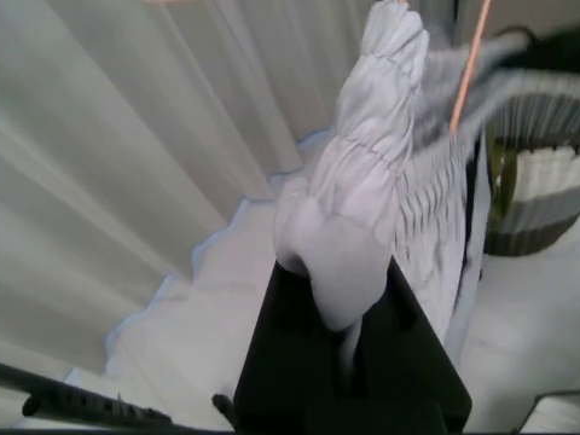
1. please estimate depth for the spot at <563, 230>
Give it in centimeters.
Looks like 102.0 cm.
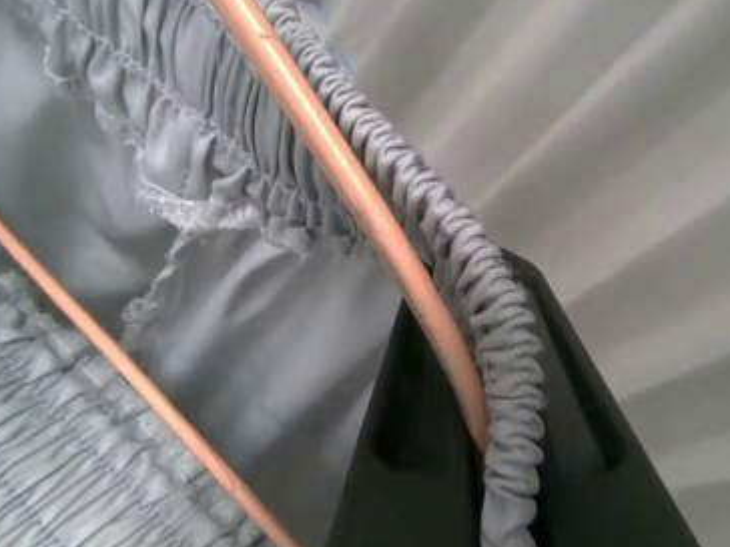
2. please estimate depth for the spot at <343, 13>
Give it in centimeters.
Looks like 151.0 cm.
